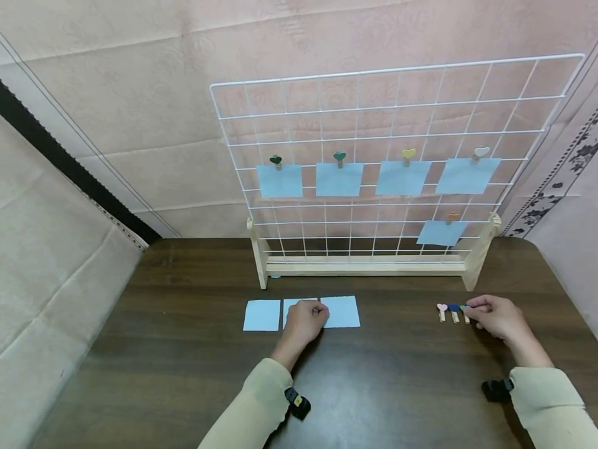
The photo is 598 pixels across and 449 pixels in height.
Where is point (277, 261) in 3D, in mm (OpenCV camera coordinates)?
(-53, 100, 709)

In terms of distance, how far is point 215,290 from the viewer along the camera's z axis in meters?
0.706

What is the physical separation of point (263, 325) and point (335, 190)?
1.157 feet

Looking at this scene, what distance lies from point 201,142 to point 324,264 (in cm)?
39.5

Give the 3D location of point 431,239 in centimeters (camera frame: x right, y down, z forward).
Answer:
(26.2, 3.2, 59.6)

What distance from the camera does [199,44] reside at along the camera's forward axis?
41.6cm

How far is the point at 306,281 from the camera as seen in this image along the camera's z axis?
0.700 m

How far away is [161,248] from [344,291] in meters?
0.532

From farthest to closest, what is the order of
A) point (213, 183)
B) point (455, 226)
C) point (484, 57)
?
point (213, 183), point (455, 226), point (484, 57)

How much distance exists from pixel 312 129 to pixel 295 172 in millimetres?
98

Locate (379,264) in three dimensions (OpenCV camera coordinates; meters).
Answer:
(0.183, 0.102, 0.682)

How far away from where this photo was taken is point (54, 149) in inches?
21.31

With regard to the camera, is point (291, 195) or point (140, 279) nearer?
point (291, 195)

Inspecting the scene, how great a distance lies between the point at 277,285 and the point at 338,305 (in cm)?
15.3

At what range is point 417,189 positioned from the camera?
1.662ft

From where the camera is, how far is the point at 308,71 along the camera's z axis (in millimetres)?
441

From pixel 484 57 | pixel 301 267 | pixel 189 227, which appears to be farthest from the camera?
pixel 189 227

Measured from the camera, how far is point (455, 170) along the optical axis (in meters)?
0.473

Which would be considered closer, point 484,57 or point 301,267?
point 484,57

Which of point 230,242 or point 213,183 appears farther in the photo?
point 230,242

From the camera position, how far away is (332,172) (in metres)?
0.490

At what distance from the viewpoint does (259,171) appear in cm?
49.8

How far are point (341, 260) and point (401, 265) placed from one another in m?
0.136
